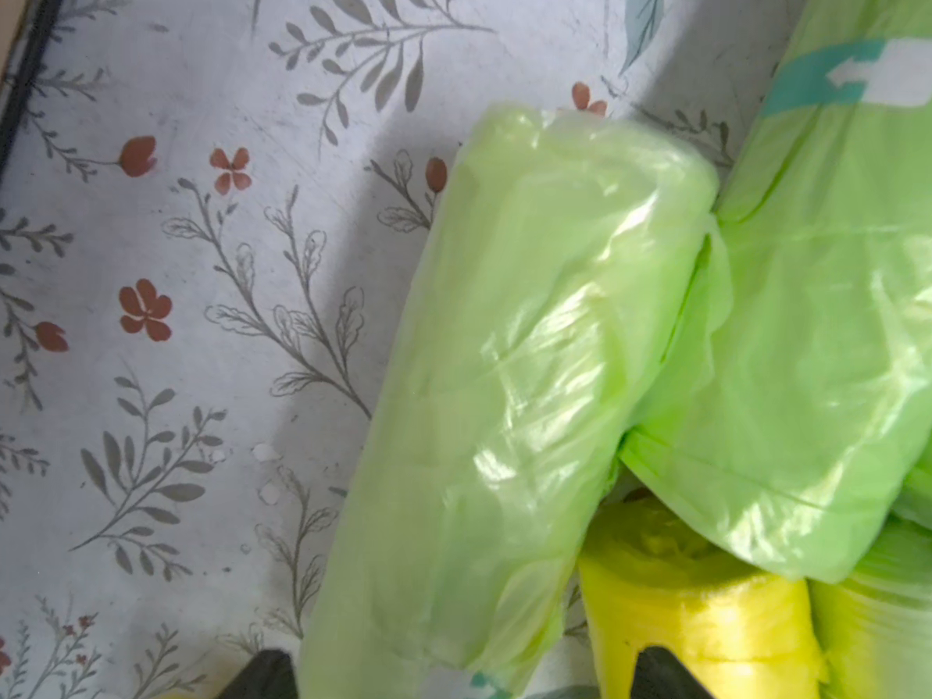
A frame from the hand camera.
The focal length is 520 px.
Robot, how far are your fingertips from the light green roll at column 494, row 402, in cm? 4.7
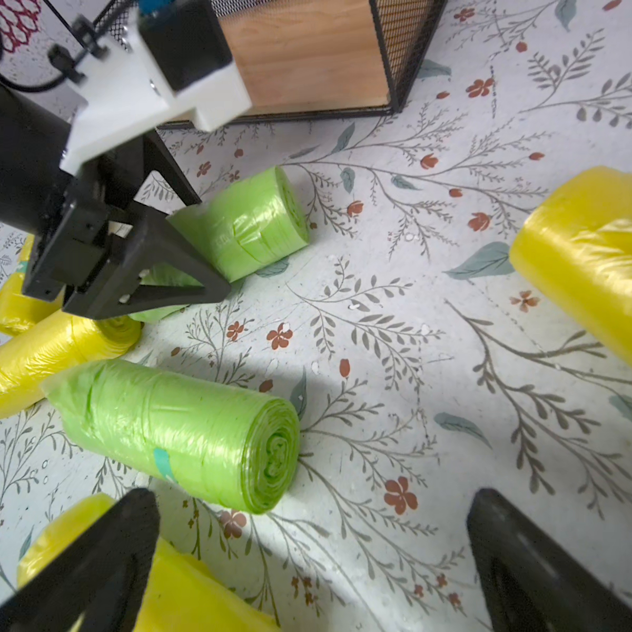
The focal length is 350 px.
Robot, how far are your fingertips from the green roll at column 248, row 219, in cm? 15.9
